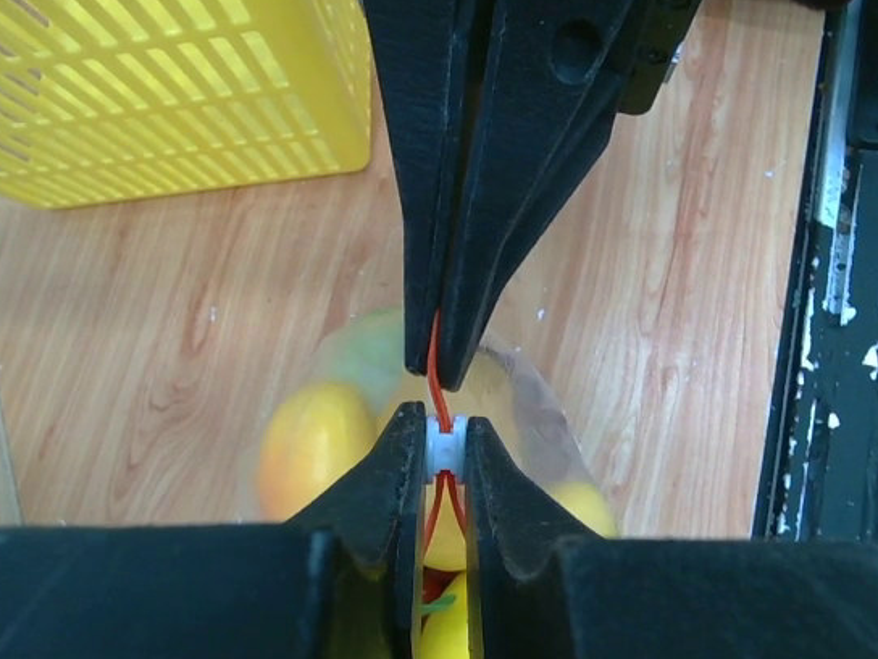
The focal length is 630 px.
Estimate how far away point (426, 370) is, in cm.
14.4
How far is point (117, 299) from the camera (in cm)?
43.9
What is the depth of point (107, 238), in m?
0.452
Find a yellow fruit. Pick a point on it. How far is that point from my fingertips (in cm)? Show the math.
Where the fingertips would meet: pixel (447, 423), depth ≈ 14.9 cm
Yellow fruit: pixel (320, 432), depth ≈ 23.7 cm
Forward = object depth − fingertip depth = 23.7 − 14.9 = 8.8 cm
Right of the fingertips ≈ -4.8 cm
Down from the fingertips ≈ 1.4 cm
Total distance = √(forward² + right² + down²) = √(8.8² + (-4.8)² + 1.4²) = 10.1 cm
